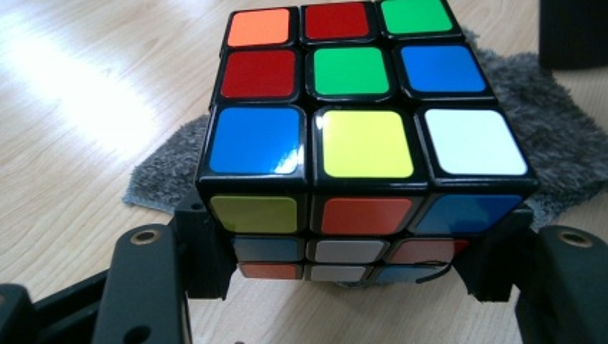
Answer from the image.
In the depth comparison of the spot at pixel x=217, y=303 and the spot at pixel x=597, y=118, the closer one is the spot at pixel x=217, y=303.
For the spot at pixel x=577, y=214 versus the spot at pixel x=26, y=199, closer to the camera is the spot at pixel x=577, y=214.
The distance from the camera to the grey fuzzy cloth near x=551, y=135 comes out to 13 centimetres.
In terms of distance to the camera, between the spot at pixel x=445, y=300 and the spot at pixel x=489, y=240 the larger belongs to the spot at pixel x=445, y=300.
The camera sees the spot at pixel x=204, y=291 at a depth of 8 centimetres.
The direct distance between the grey fuzzy cloth near x=551, y=135 and the spot at pixel x=489, y=240 works out to 10 centimetres.
